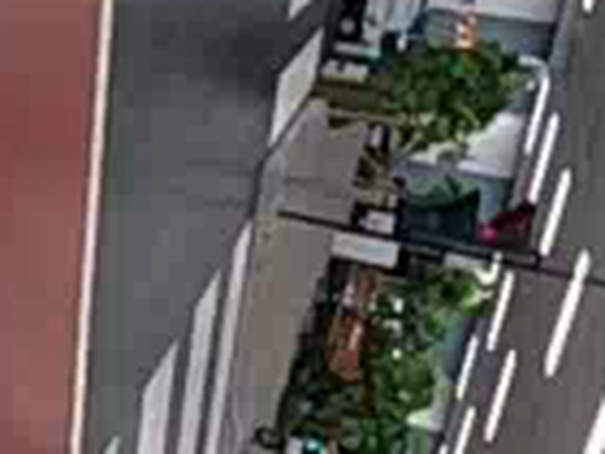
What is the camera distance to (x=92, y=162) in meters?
3.346

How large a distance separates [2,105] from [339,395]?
931.3cm

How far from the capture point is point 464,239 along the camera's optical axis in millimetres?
6910

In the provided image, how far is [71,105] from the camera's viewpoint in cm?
305.3

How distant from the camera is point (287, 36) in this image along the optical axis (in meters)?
6.798

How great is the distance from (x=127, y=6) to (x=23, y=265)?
107.7 centimetres

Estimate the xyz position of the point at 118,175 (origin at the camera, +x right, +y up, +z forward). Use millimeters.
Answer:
(-735, 208, 3684)

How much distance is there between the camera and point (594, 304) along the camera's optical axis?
8555mm

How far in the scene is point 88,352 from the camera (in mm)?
3763

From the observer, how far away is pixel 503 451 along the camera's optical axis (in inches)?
442.61

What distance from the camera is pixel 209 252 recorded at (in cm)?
575.8

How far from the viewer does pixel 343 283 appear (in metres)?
14.093

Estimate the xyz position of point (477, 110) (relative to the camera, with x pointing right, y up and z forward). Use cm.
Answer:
(161.4, 112.3, 960.6)

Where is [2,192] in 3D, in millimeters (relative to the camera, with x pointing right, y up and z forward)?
(-883, 104, 2657)

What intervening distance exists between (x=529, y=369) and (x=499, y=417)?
52.59 inches
